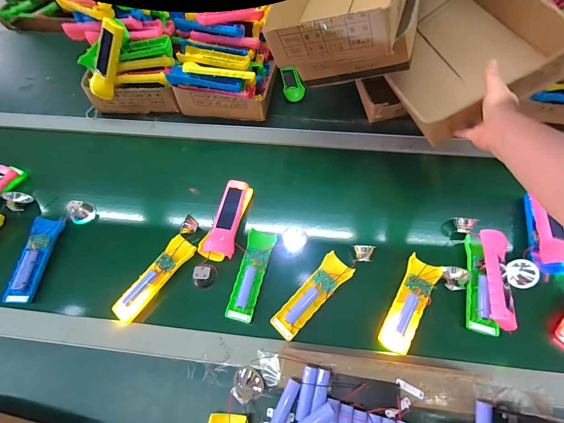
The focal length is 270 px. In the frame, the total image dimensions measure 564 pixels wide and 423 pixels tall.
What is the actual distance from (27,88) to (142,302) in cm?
72.9

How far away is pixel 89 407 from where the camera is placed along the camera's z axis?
0.406 meters

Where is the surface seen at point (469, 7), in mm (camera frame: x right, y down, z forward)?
(388, -423, 560)

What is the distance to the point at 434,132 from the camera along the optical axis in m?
0.471

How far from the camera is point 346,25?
0.402 meters

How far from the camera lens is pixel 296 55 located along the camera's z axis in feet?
1.576

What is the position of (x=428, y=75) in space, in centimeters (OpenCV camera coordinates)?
(30.2, -28.0, 55.9)

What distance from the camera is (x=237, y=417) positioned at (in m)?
0.350

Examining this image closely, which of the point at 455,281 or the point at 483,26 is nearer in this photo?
the point at 455,281

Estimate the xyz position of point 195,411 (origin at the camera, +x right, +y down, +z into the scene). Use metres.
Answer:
(-0.121, 0.280, 0.377)

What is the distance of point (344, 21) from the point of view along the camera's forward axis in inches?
15.66

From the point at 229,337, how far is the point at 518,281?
0.471 meters

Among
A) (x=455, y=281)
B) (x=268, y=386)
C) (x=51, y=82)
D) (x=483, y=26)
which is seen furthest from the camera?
(x=51, y=82)

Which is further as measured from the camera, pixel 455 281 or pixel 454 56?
pixel 454 56

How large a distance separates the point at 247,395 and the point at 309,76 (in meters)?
0.570

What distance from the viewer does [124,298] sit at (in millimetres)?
434

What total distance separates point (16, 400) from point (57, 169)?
788 mm

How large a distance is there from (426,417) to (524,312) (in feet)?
0.908

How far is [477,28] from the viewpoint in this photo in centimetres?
53.9

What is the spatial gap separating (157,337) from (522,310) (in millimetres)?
640

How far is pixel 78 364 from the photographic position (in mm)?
419

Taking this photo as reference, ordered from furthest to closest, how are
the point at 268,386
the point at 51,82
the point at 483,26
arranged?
the point at 51,82 → the point at 483,26 → the point at 268,386

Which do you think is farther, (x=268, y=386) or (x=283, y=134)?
(x=283, y=134)
